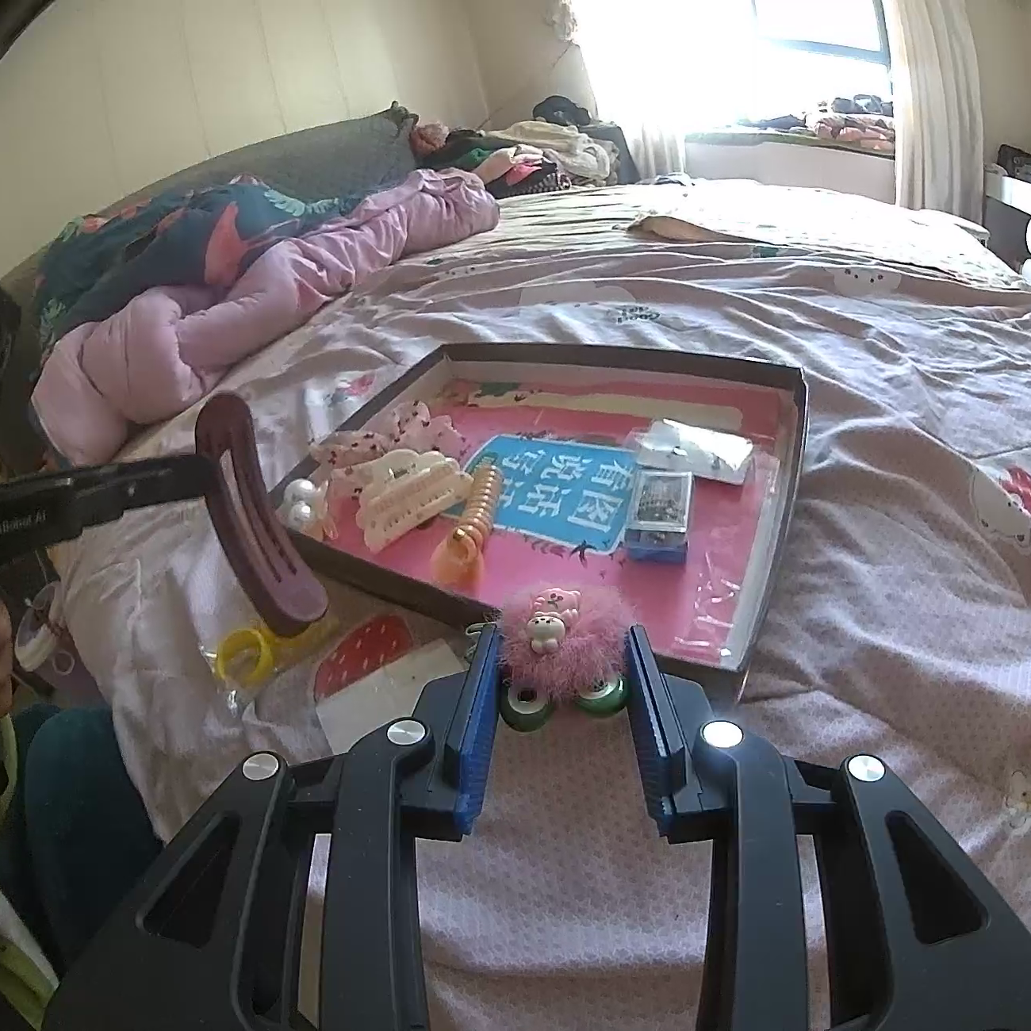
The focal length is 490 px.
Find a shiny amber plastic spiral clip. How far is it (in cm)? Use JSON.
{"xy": [458, 556], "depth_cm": 24.6}
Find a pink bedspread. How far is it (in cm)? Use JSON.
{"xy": [190, 345], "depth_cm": 61.6}
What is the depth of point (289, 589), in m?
0.176
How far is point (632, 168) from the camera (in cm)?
214.3
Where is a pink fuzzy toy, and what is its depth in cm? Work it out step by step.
Pixel: (560, 635)
Edges: (503, 641), (623, 644)
Size in the image = √((623 − 503)² + (644 − 641)²) = 120 px
Actual size ≈ 2.8 cm
Depth = focal length × actual size ÷ size in the image = 490 × 2.8 ÷ 120 = 11.4 cm
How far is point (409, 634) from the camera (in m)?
0.232
